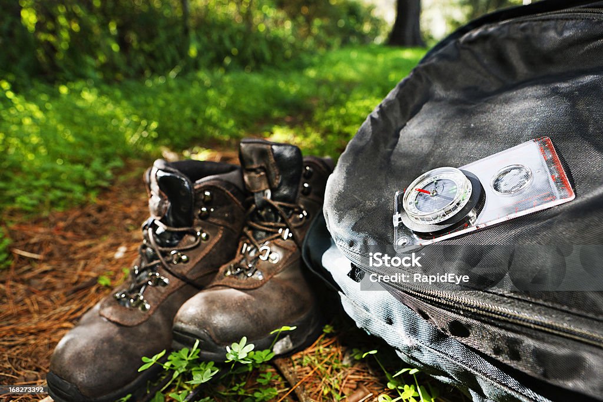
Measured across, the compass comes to 6.4 cm.
